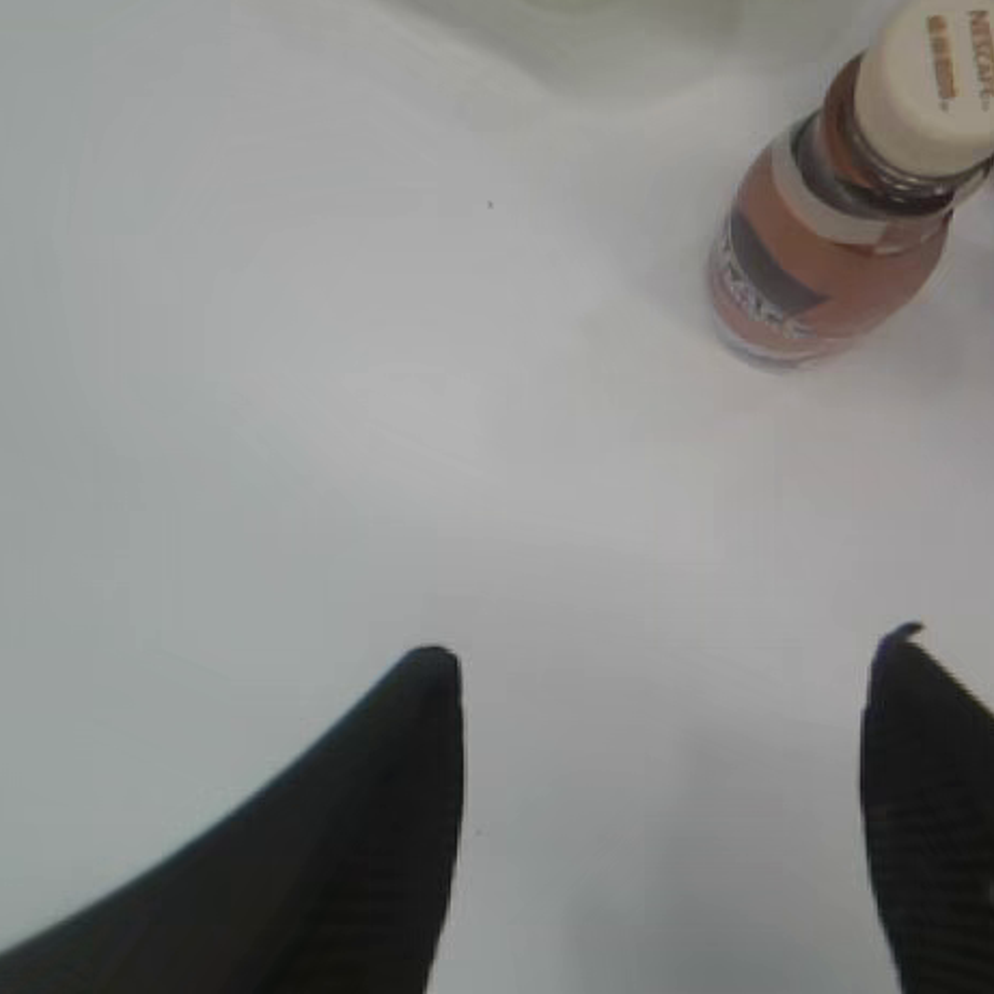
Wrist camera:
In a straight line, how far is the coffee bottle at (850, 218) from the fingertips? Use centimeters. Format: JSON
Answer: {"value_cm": 15.1}
